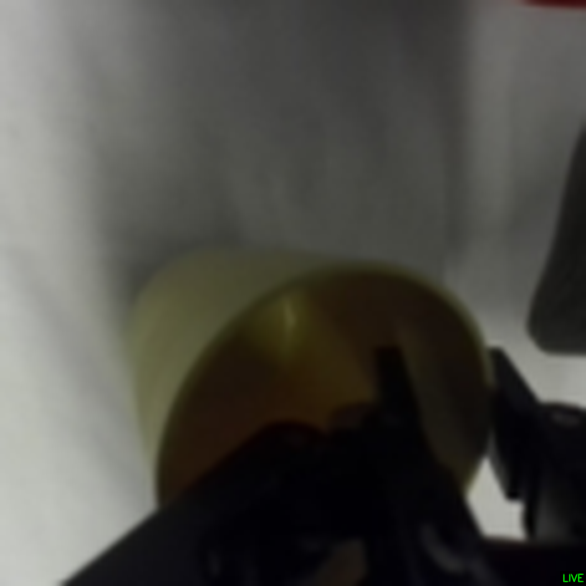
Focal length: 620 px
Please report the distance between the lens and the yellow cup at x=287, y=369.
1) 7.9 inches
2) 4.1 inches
1
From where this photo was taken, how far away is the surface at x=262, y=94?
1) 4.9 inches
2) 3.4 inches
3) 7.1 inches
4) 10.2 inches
3
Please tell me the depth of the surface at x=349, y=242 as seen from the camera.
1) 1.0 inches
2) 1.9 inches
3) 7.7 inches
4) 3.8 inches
3
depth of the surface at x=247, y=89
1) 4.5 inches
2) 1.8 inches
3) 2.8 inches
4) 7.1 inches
4
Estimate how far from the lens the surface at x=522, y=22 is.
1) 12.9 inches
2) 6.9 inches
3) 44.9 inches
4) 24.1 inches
2
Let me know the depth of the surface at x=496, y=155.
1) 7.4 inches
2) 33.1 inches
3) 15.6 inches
1
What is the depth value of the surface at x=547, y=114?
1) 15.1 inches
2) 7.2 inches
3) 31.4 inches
2
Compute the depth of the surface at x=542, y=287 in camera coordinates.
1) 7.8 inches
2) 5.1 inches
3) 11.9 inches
1
